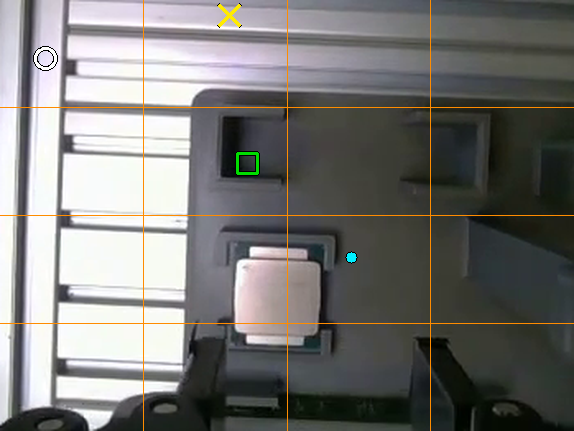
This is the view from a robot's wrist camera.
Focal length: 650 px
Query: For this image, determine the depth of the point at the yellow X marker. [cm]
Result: About 32.8 cm
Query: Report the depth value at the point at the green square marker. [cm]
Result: About 33.1 cm
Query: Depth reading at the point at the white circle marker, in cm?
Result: About 32.8 cm
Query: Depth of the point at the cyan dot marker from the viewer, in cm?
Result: About 33.7 cm
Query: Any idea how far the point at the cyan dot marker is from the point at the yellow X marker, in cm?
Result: About 13.9 cm
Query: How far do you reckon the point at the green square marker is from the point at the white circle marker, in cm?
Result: About 11.9 cm
